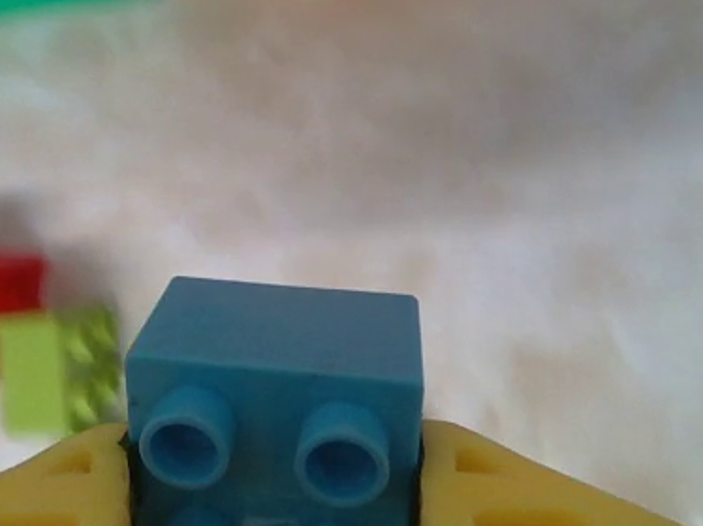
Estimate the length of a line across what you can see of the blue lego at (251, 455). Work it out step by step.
Physical span ≈ 3.1 cm
Endpoints: (134, 455), (418, 455)
Span in the image = 418 - 134 = 284 px
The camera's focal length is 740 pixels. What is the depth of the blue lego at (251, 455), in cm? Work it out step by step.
Depth = focal length × physical span / span in the image = 740 × 3.1 / 284 = 8.1 cm
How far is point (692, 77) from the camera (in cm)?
19.5
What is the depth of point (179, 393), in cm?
7.9
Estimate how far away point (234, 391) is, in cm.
7.9
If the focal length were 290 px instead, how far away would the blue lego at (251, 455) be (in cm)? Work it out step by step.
Depth = focal length × physical span / span in the image = 290 × 3.1 / 284 = 3.2 cm
